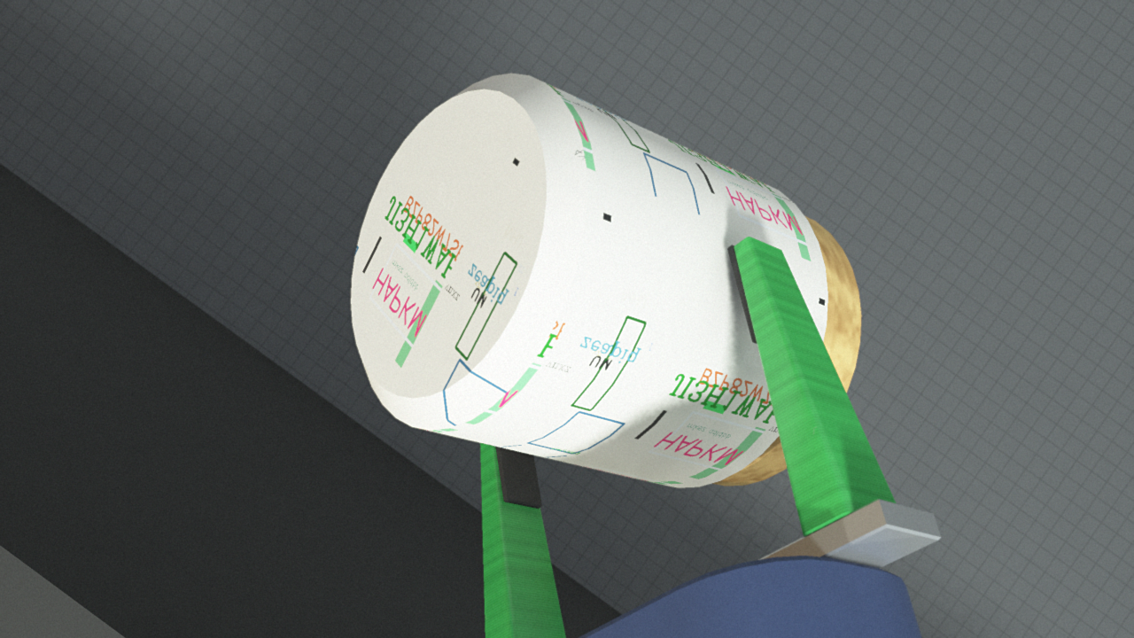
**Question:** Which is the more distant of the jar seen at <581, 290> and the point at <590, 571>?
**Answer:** Given the jar seen at <581, 290> and the point at <590, 571>, the farther one from the lens is the point at <590, 571>.

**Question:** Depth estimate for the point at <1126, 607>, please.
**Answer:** The camera is separated from the point at <1126, 607> by 124.4 cm.

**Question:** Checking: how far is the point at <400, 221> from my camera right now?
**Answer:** The distance between the lens and the point at <400, 221> is 32.9 cm.

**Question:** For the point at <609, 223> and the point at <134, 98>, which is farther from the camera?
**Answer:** For the point at <609, 223> versus the point at <134, 98>, the deeper object is the point at <134, 98>.

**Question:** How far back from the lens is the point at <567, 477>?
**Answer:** The distance between the lens and the point at <567, 477> is 125.1 cm.

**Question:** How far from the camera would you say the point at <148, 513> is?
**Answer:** From where the picture was taken, the point at <148, 513> is about 49.3 cm away.

